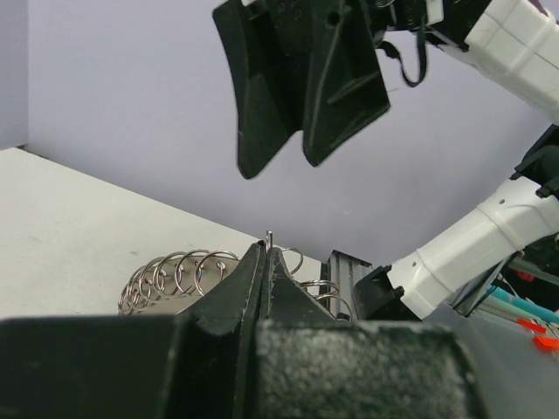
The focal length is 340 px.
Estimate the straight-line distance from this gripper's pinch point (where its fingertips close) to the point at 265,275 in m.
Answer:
0.043

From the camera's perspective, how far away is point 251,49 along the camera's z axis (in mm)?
219

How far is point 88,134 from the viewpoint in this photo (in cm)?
74.7

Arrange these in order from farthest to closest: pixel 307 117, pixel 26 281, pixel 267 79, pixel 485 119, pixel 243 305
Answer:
pixel 485 119, pixel 26 281, pixel 267 79, pixel 307 117, pixel 243 305

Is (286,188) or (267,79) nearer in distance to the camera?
(267,79)

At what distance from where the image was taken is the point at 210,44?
2.090 ft

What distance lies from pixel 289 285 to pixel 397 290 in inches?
13.97

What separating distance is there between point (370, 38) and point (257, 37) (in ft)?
0.234

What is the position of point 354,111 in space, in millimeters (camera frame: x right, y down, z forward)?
(47, -62, 210)

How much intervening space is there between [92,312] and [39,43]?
0.585 m

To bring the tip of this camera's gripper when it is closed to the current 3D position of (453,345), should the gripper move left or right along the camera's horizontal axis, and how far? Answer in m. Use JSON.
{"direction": "right", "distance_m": 0.022}

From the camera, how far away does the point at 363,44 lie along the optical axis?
7.97 inches

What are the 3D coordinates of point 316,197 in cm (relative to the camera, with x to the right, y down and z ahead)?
(8.2, -3.3, 72.5)

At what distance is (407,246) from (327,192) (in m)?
0.211

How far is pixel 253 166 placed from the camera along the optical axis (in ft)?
0.689

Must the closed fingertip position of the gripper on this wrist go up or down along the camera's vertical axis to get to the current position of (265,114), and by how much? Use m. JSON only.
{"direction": "up", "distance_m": 0.080}

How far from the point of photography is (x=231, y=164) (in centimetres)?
72.4

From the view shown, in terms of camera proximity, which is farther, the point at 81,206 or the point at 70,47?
the point at 70,47

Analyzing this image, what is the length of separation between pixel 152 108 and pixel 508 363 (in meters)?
0.848

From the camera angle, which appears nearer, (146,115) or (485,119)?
(485,119)

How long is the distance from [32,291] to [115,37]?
49.4 centimetres

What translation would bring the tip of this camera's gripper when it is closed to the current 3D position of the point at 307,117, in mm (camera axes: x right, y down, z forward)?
(21, -69, 36)

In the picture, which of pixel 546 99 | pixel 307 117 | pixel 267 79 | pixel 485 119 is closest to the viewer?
pixel 307 117

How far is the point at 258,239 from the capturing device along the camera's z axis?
731 millimetres

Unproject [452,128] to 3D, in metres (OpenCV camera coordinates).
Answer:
(0.320, -0.155, 0.625)

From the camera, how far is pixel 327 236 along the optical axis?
0.757 m

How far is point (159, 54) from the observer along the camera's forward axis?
658 millimetres
